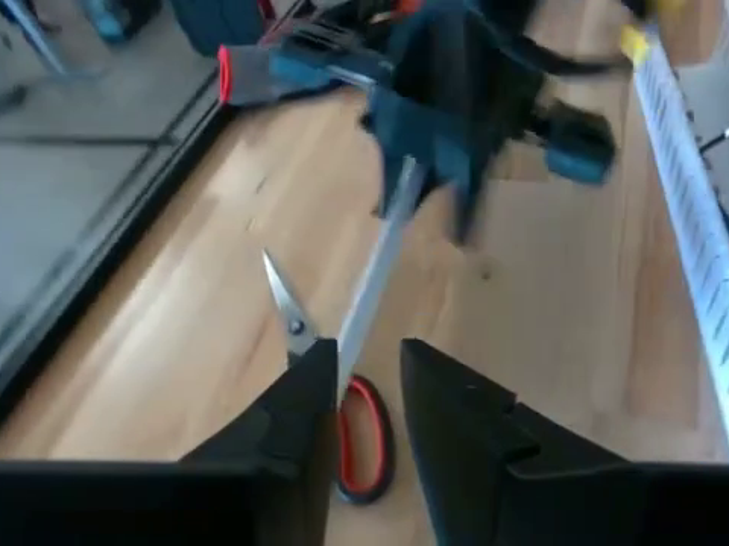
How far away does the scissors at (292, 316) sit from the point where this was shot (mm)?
Approximately 334 millimeters
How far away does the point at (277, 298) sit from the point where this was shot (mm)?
Approximately 351 millimeters
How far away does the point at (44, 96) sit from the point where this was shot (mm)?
Approximately 3249 millimeters
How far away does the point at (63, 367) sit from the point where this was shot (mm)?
Approximately 356 millimeters
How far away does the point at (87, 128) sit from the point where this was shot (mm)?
Approximately 2789 millimeters
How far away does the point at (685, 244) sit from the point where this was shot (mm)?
Approximately 295 millimeters
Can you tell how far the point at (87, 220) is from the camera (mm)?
Approximately 2184 millimeters
